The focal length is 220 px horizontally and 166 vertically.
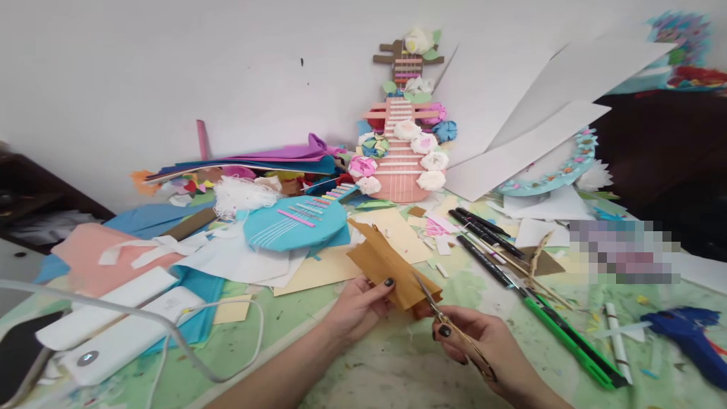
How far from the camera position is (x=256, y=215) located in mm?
525

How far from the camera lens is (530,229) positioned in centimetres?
45.5

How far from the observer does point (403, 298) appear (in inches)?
9.93

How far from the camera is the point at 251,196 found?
0.534m

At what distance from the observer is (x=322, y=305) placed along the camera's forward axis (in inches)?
13.83

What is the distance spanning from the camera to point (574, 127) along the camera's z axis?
1.596 feet

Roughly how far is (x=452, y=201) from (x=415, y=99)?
356 mm

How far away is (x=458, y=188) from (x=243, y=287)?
59.2 cm

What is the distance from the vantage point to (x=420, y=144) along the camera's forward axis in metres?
0.557

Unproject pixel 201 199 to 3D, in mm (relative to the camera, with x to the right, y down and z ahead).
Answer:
(-463, -15, 664)

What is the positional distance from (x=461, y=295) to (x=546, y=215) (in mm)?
353

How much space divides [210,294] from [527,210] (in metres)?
0.703

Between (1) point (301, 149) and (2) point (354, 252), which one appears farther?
(1) point (301, 149)

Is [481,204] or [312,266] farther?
[481,204]

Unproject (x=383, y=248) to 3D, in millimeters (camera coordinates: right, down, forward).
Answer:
(28, 82, 304)

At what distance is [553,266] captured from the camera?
0.381 m

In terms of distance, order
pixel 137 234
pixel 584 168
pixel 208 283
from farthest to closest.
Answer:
pixel 137 234 → pixel 584 168 → pixel 208 283

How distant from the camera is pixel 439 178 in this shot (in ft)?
1.790

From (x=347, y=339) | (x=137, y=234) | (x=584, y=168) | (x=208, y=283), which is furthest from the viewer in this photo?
(x=137, y=234)

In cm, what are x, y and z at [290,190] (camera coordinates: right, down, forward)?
(-19.1, -4.6, 60.4)

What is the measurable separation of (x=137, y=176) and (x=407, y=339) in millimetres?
914

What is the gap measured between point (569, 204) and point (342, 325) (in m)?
0.628
